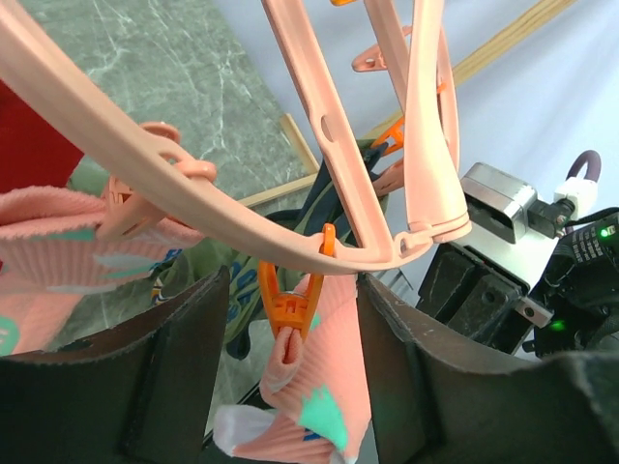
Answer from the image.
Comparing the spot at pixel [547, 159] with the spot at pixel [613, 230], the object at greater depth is the spot at pixel [547, 159].
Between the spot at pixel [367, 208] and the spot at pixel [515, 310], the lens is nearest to the spot at pixel [367, 208].
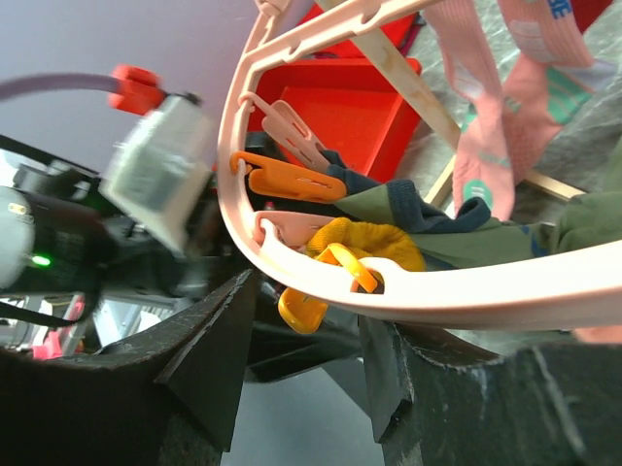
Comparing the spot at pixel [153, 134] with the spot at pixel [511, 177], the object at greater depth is the spot at pixel [511, 177].
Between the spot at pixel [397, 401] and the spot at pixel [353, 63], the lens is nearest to the spot at pixel [397, 401].
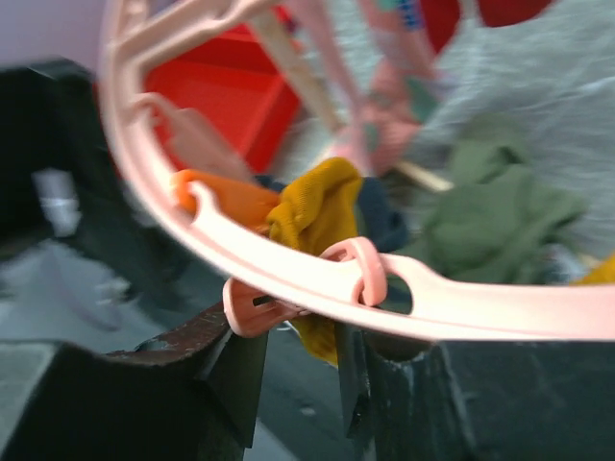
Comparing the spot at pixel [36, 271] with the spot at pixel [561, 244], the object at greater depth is the spot at pixel [36, 271].
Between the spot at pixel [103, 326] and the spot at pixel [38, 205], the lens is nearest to the spot at pixel [38, 205].
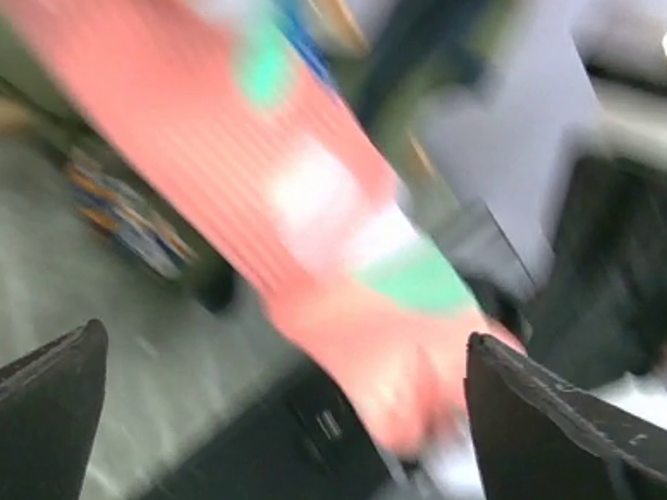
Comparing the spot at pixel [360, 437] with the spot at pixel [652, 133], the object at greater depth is the spot at pixel [360, 437].
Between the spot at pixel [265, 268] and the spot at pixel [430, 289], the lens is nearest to the spot at pixel [265, 268].
